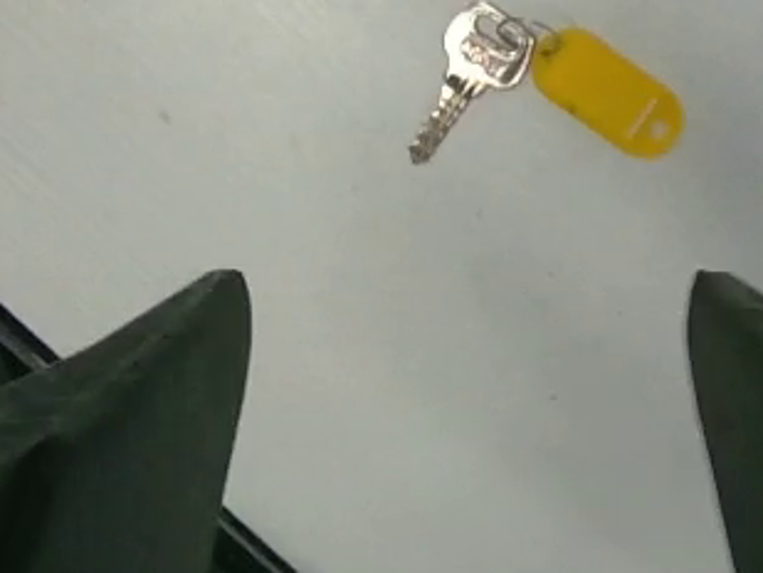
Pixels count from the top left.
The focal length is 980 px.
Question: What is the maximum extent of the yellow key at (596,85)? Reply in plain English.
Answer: The maximum extent of the yellow key at (596,85) is roughly 1.9 in.

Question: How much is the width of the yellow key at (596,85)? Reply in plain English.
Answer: For the yellow key at (596,85), the width is 0.8 in.

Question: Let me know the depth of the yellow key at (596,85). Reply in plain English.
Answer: In this image, the depth of the yellow key at (596,85) is roughly 11.0 in.

